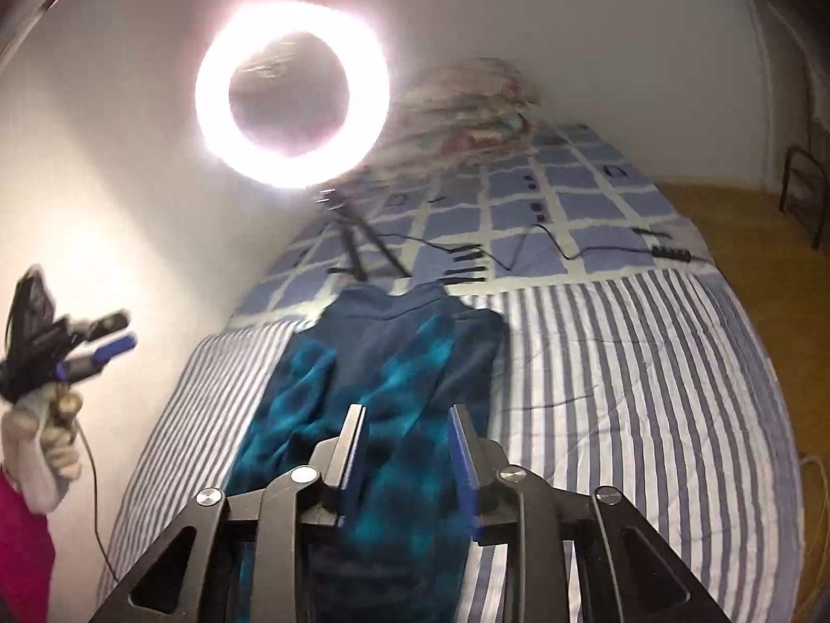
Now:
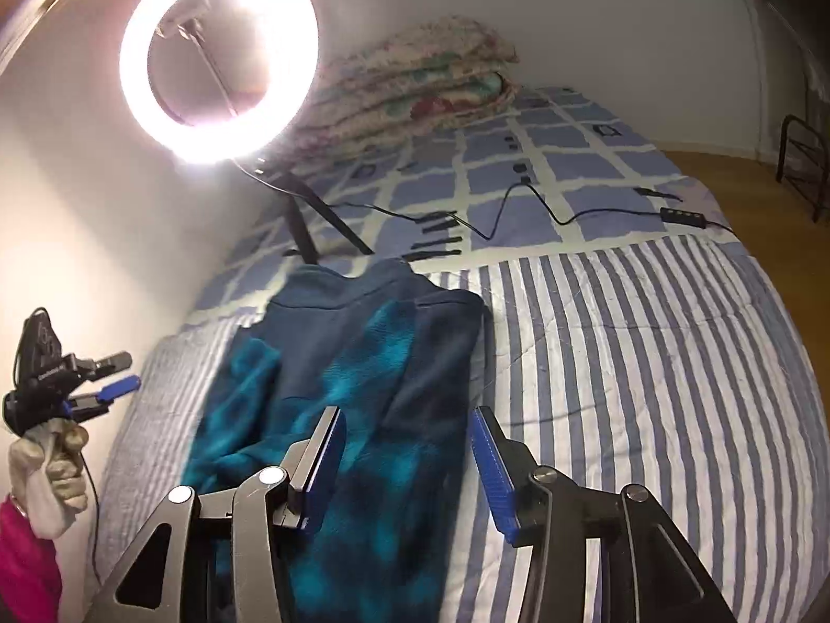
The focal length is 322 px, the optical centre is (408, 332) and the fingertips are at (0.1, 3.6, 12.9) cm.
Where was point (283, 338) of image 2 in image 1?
[338, 341]
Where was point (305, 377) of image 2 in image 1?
[361, 371]
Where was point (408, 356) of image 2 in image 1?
[449, 356]
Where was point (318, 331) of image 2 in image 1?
[371, 336]
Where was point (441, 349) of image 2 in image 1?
[474, 352]
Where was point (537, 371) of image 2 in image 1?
[543, 371]
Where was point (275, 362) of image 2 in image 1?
[333, 359]
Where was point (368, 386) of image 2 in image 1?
[419, 376]
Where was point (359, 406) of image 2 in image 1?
[413, 390]
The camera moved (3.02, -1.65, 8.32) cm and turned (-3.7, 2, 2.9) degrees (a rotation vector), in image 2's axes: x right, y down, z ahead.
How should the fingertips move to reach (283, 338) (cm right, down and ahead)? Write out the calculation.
In image 1: (338, 341)
Lens distortion: too large to triangulate
Depth ≈ 33.5 cm
Right of the camera ≈ -13.7 cm
Down from the camera ≈ 0.6 cm
Offset = (right, down, depth) − fingertips = (-13.7, 0.6, 33.5) − (0.1, 3.6, 12.9) = (-13.8, -3.0, 20.6) cm
Between the fingers? no
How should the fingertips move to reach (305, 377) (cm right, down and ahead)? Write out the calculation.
In image 1: (361, 371)
Lens distortion: too large to triangulate
Depth ≈ 28.7 cm
Right of the camera ≈ -9.5 cm
Down from the camera ≈ 4.1 cm
Offset = (right, down, depth) − fingertips = (-9.5, 4.1, 28.7) − (0.1, 3.6, 12.9) = (-9.6, 0.5, 15.8) cm
Between the fingers? no
